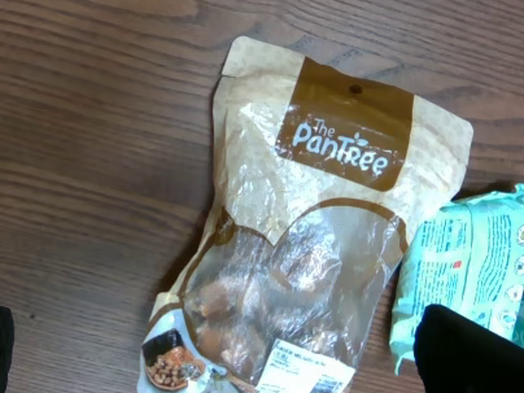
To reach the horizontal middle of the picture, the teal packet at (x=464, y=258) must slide left.
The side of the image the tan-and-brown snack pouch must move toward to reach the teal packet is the right.
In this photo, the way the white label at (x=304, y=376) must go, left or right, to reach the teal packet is right.
